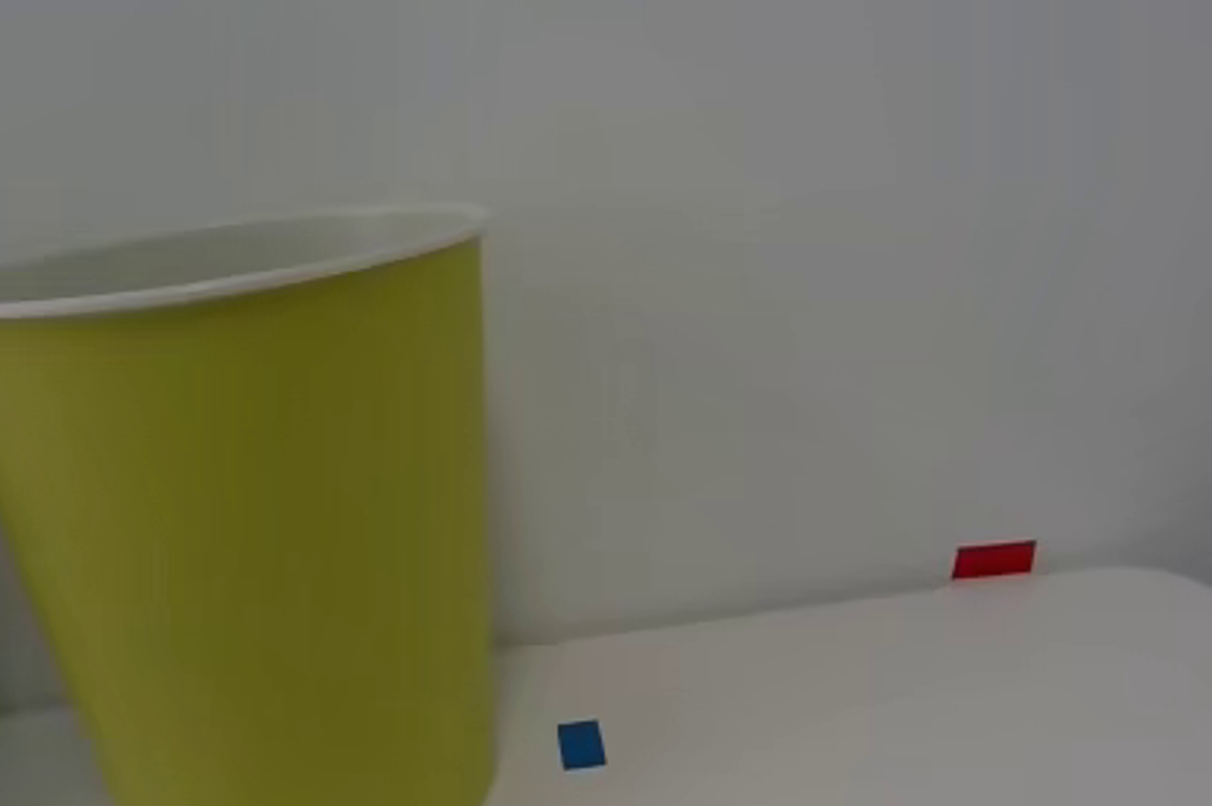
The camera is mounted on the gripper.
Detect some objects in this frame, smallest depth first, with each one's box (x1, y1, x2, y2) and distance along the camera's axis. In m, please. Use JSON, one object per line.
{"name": "blue tape piece", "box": [558, 718, 605, 771], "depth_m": 0.505}
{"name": "red tape piece", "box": [952, 540, 1037, 581], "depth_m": 0.605}

